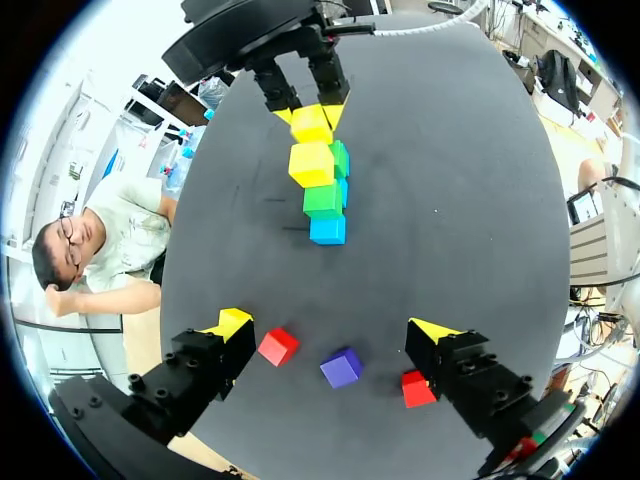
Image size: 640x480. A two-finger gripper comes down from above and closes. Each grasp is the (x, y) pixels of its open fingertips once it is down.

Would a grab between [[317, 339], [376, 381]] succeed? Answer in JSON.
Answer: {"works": true}

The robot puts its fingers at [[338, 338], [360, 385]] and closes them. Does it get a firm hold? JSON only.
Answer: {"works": true}

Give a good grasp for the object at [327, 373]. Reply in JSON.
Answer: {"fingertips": [[330, 391], [359, 333]]}

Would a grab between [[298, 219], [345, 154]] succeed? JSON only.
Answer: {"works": true}

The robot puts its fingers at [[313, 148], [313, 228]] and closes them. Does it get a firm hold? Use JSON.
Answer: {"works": false, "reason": "blocked"}

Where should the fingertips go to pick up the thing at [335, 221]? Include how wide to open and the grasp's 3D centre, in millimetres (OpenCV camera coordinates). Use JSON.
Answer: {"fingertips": [[291, 197], [349, 191]], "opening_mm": 55, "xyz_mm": [-9, -45, 185]}

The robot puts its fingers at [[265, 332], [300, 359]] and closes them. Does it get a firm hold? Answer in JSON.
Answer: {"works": true}

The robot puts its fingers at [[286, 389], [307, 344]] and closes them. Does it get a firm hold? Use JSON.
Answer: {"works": false, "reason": "slips"}

